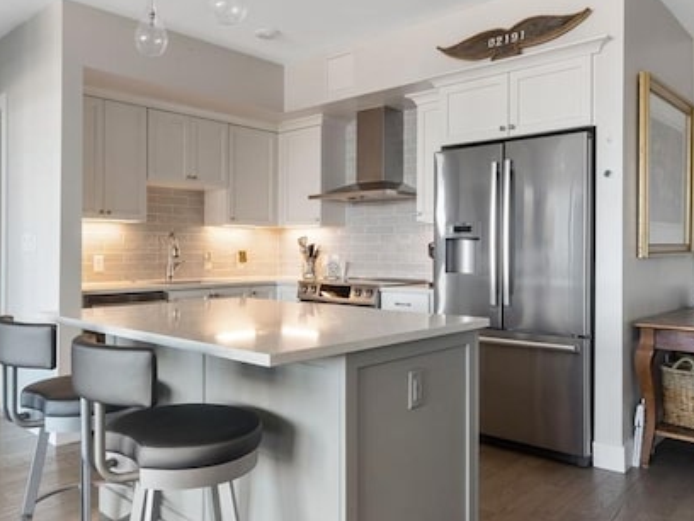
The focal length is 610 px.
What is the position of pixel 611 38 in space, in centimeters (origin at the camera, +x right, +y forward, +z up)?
(141, 344, 120)

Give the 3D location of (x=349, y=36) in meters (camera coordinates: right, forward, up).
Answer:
(0.01, 4.50, 1.65)

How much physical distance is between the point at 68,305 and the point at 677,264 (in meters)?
4.05

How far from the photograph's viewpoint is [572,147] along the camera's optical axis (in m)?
3.52

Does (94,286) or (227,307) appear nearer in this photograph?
(227,307)

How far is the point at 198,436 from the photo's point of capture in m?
1.62

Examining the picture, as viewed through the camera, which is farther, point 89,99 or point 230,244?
point 230,244

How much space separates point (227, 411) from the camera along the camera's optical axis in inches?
73.2

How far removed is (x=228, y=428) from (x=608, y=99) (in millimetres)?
2817

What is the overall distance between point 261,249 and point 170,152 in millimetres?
1535

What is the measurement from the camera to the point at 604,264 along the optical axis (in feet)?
11.4

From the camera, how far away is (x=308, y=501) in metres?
1.86

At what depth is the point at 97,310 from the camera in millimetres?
2509

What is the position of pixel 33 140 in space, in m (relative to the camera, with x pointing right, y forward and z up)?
(-2.08, 3.82, 0.80)

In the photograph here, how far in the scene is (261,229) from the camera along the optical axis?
231 inches

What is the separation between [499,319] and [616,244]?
768 millimetres

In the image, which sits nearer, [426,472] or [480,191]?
[426,472]

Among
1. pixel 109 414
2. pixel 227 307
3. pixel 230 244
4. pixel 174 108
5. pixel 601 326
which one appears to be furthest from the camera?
pixel 230 244

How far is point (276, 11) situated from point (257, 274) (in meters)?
2.65

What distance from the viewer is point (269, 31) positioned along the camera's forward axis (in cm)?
431

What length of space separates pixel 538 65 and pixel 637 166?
2.62 feet

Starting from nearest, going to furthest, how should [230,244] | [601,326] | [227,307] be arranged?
1. [227,307]
2. [601,326]
3. [230,244]

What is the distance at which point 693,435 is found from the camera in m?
3.47
